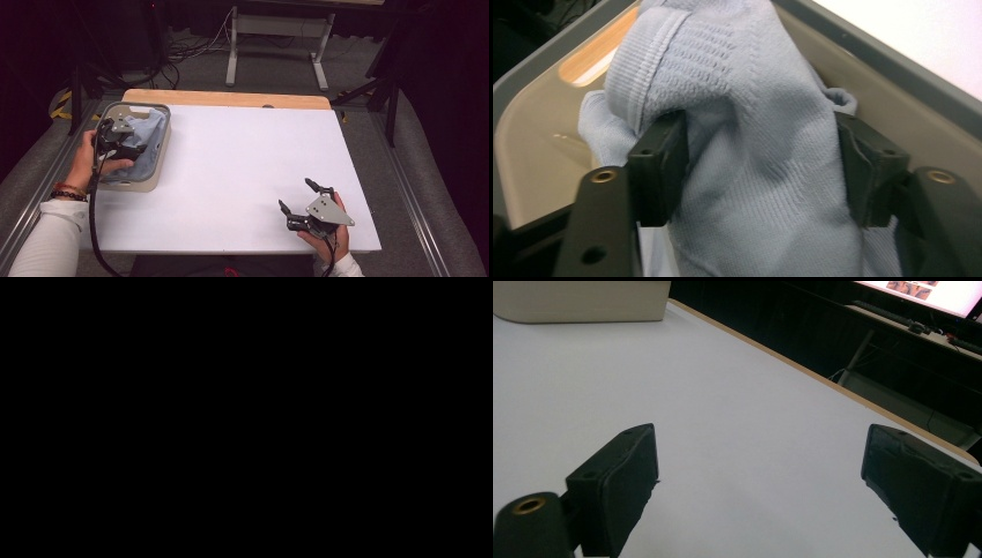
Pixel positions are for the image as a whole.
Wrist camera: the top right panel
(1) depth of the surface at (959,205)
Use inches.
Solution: ~2.4 in.
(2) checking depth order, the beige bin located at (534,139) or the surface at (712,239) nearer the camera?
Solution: The surface at (712,239).
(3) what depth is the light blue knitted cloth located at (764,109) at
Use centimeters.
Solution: ~9.0 cm.
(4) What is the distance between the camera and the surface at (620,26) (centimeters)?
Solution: ~18.0 cm.
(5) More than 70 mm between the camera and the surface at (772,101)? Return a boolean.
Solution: True
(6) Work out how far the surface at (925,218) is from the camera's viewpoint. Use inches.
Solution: ~2.4 in.
